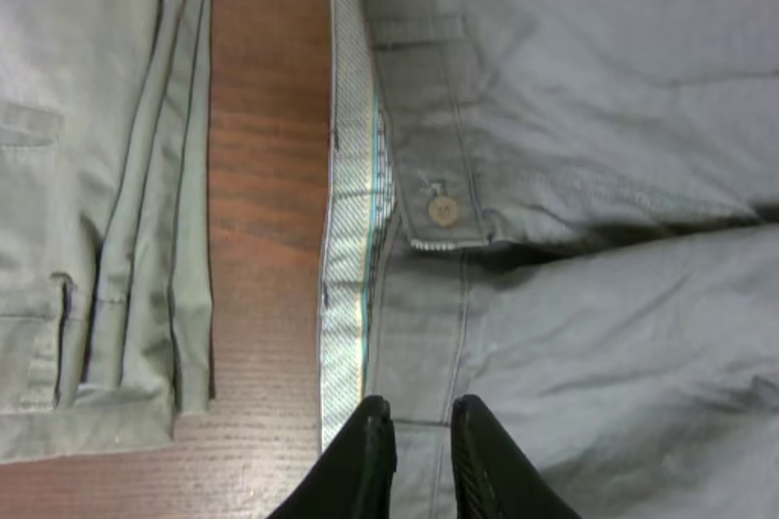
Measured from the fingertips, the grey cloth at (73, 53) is two hundred three millimetres away.
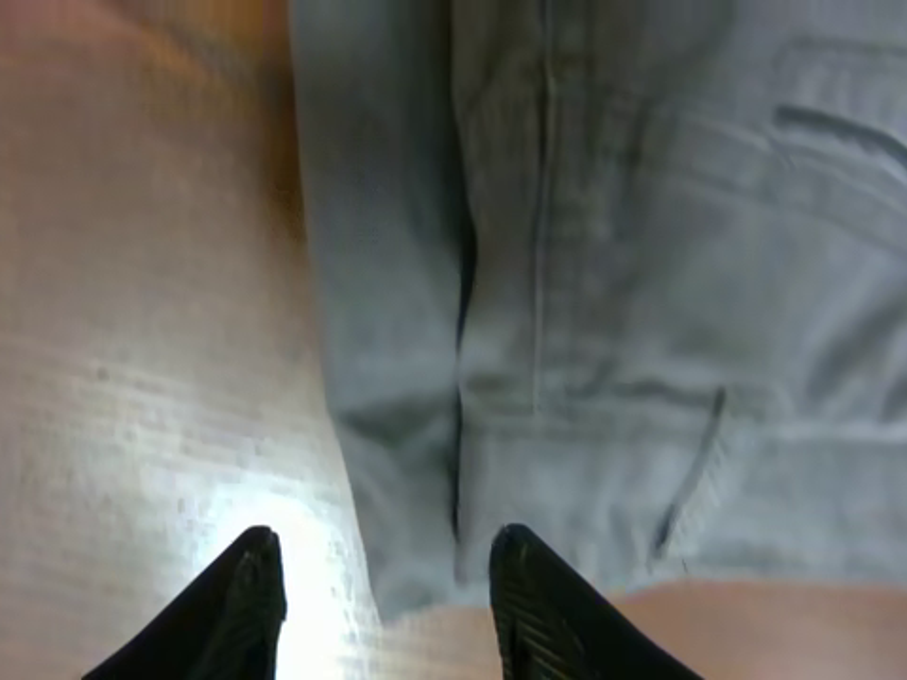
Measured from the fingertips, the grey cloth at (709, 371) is one hundred twenty millimetres away.
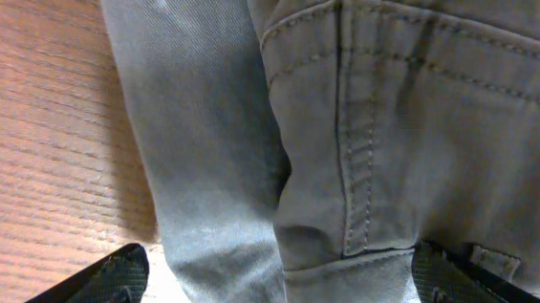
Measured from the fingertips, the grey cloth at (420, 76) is sixty-six millimetres away.
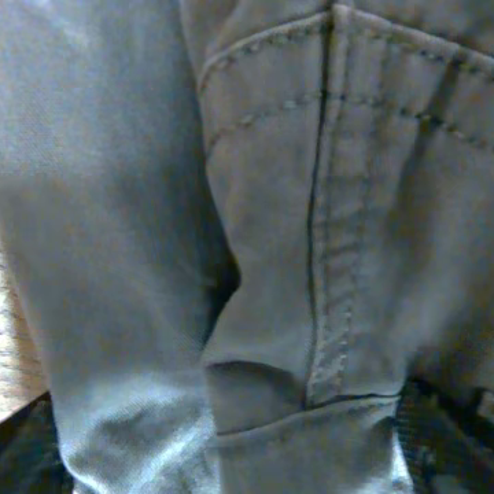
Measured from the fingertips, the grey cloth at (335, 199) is fifty-one millimetres away.
